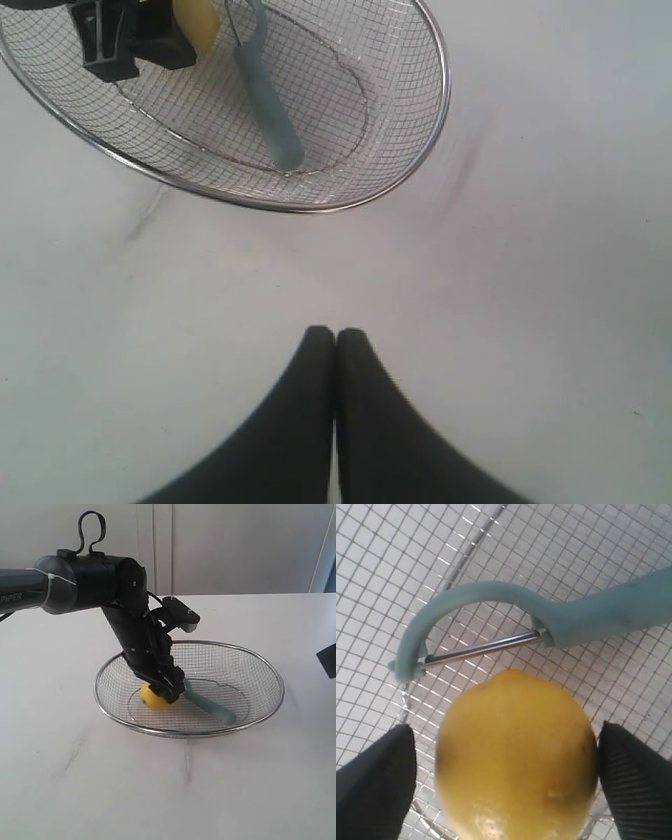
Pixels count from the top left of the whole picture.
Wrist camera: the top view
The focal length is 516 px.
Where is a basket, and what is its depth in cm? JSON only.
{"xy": [445, 96], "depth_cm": 34.5}
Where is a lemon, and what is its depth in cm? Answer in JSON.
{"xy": [194, 22], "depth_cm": 33.8}
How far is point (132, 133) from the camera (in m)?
0.379
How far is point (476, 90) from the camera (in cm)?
42.2
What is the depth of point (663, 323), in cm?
39.1
